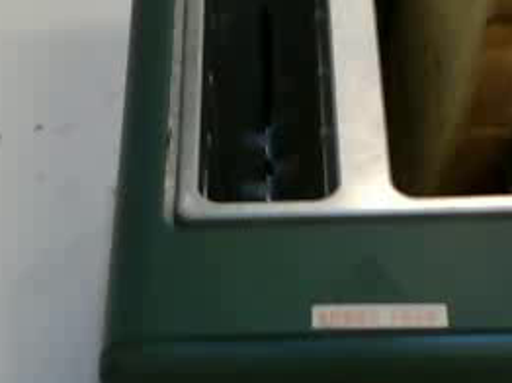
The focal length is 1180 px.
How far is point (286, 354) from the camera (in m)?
0.261
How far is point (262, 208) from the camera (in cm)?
28.3
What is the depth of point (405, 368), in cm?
26.0
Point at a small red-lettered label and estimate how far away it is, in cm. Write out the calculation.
Location: (329, 317)
Opposite edges: (311, 318), (448, 316)
Size in pixels = sqrt((448 - 311)**2 + (318 - 316)**2) = 137 px
Real size ~ 3.0 cm
Depth = focal length * real size / size in pixels = 1180 * 3.0 / 137 = 25.8 cm
